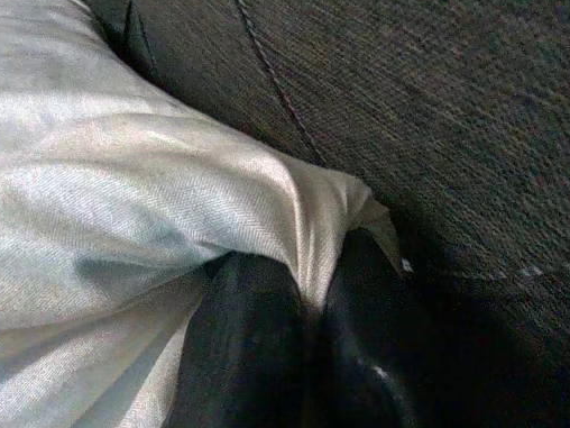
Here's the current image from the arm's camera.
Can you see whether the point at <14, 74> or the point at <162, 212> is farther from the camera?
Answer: The point at <14, 74>.
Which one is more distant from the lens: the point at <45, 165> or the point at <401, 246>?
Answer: The point at <401, 246>.
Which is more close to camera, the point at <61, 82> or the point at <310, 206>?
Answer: The point at <310, 206>.
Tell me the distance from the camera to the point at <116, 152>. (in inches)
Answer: About 3.3 in.
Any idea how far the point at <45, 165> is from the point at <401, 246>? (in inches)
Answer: About 3.0 in.
